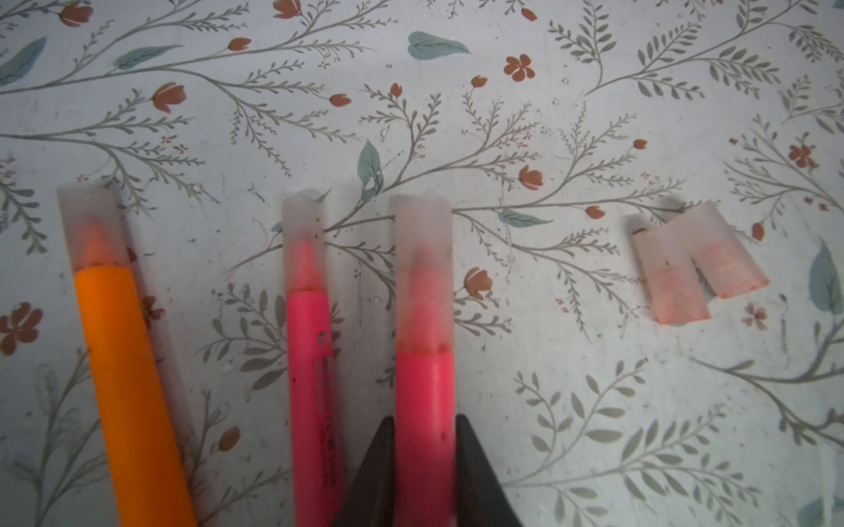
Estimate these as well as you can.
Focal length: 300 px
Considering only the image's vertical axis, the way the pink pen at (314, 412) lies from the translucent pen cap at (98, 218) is down.
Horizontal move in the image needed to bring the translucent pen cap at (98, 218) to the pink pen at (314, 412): right.
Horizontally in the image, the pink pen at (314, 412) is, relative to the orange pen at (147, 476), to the right.
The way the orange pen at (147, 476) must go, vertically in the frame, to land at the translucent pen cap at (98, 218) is up.
